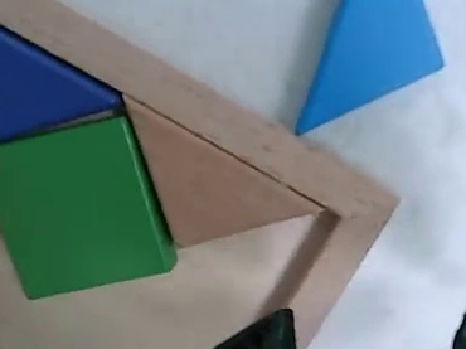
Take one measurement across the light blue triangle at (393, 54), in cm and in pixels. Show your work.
True size ≈ 2.4 cm
Edge pixels: (330, 32), (437, 70)
Apparent size = √((437 − 330)² + (70 − 32)²) = 114 px
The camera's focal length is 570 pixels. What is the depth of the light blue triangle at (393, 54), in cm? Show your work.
Distance from the camera = focal length × true size ÷ apparent size = 570 × 2.4 ÷ 114 = 12.0 cm
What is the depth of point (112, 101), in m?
0.121
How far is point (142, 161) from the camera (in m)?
0.128
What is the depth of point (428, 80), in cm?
13.2
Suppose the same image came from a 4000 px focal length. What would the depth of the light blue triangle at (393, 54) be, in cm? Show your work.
Distance from the camera = focal length × true size ÷ apparent size = 4000 × 2.4 ÷ 114 = 84.2 cm
